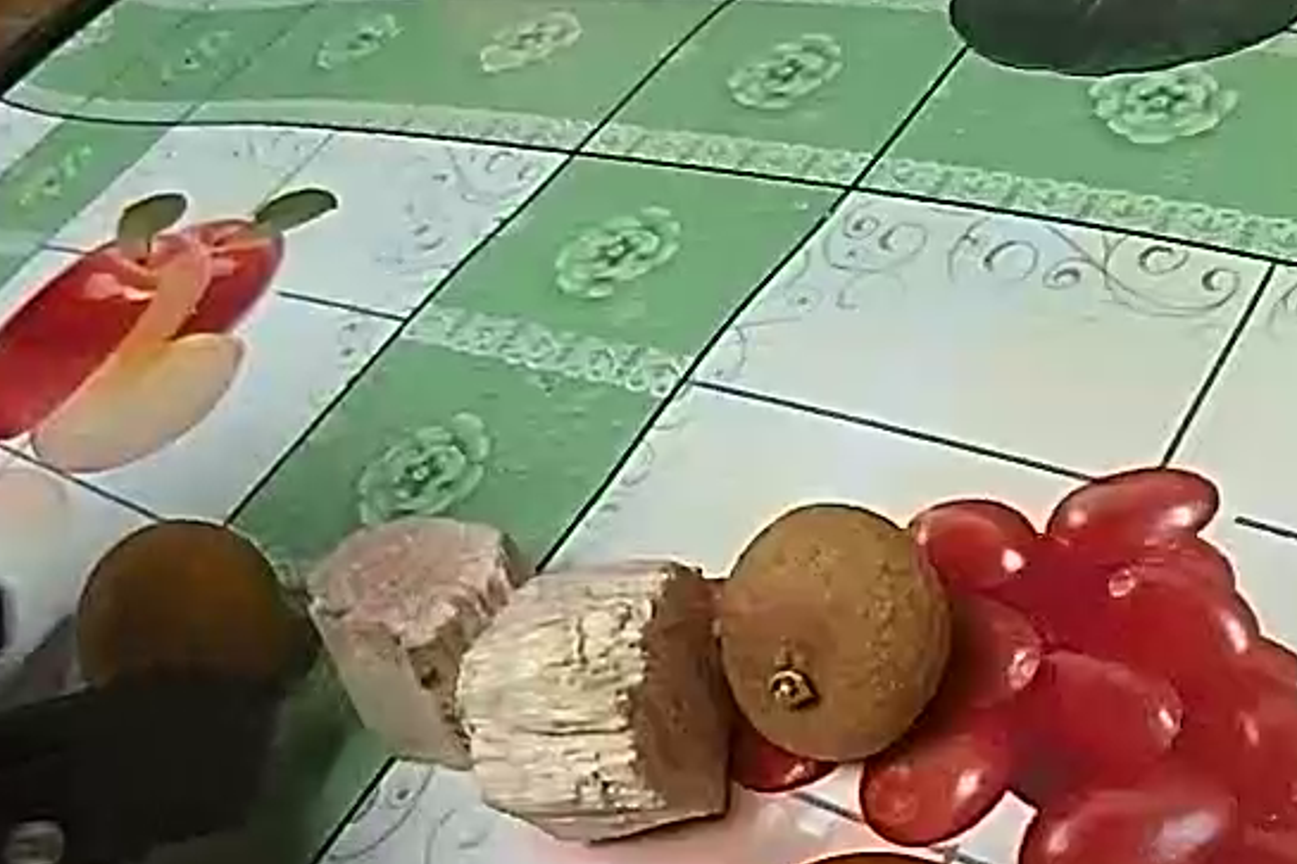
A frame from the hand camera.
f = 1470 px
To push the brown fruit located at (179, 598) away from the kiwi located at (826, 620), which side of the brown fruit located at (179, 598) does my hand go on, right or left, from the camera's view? right
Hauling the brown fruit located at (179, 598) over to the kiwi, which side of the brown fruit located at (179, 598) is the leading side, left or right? right
